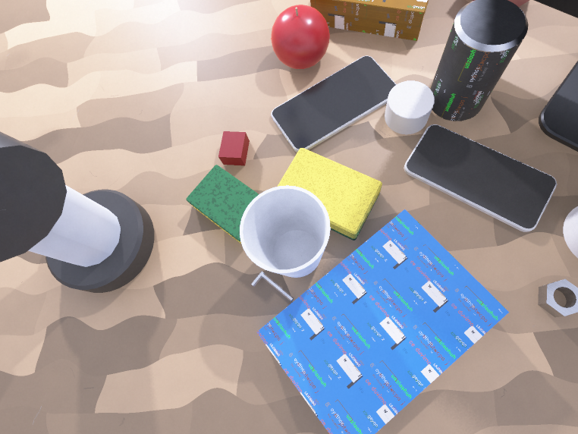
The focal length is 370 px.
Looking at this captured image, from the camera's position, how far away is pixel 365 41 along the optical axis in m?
0.508

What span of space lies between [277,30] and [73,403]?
19.39 inches

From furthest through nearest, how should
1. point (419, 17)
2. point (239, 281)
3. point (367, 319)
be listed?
1. point (419, 17)
2. point (239, 281)
3. point (367, 319)

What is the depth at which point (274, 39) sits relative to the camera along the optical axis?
0.463 m

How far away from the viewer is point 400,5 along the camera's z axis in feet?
1.514

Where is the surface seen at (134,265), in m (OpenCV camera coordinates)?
(-0.177, 0.056, 0.421)

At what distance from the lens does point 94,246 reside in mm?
386

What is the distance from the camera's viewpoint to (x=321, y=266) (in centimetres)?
41.4

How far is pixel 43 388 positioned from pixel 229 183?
31.0 centimetres

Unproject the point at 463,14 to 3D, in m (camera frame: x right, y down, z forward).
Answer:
(0.168, -0.195, 0.352)

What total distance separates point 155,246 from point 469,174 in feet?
1.253

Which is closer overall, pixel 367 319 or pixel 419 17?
pixel 367 319

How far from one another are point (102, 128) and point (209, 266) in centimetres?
26.4

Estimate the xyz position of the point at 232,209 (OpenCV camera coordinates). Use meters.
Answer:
(-0.065, -0.008, 0.420)

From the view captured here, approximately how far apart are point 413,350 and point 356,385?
62 mm

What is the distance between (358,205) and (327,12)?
28.5 centimetres

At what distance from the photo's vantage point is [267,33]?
535 millimetres

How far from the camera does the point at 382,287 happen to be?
364 mm

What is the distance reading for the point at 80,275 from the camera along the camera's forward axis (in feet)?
1.350

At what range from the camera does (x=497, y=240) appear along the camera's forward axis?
39.8cm

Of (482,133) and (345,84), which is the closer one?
(482,133)

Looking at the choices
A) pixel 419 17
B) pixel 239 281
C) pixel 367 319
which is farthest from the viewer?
pixel 419 17
